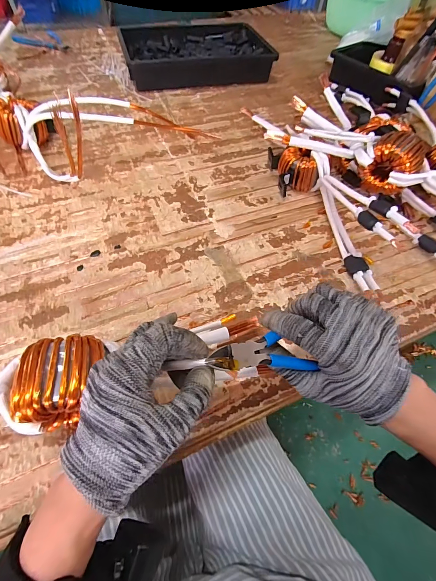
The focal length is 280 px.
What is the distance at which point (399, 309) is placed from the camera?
37.8 cm

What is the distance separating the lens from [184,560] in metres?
0.37

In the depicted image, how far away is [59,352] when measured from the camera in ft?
0.75

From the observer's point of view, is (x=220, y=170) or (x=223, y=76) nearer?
(x=220, y=170)

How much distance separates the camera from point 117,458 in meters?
0.17

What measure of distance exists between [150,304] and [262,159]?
375 millimetres

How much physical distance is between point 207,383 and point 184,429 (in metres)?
0.03

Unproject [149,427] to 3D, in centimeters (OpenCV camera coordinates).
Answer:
(-4.1, 8.3, 17.3)

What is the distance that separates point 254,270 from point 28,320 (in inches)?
11.45

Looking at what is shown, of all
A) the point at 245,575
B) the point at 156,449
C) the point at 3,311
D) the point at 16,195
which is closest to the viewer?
the point at 156,449

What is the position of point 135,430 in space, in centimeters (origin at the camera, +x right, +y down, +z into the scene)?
(-4.9, 8.3, 17.0)

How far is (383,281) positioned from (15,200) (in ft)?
1.87

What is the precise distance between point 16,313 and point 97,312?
3.78 inches

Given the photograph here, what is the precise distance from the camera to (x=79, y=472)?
0.548 feet

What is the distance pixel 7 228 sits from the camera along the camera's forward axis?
41.8 centimetres

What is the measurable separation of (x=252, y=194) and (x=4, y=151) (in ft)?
1.47

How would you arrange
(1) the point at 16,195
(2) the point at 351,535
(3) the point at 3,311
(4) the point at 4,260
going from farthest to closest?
(2) the point at 351,535 → (1) the point at 16,195 → (4) the point at 4,260 → (3) the point at 3,311

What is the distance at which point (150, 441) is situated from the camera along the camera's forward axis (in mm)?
172

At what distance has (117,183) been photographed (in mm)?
487

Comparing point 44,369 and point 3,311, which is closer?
point 44,369

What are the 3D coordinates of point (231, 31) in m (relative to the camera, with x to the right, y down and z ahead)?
(0.040, -0.740, 0.811)

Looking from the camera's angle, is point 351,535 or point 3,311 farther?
point 351,535

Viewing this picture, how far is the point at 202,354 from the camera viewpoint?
0.21m
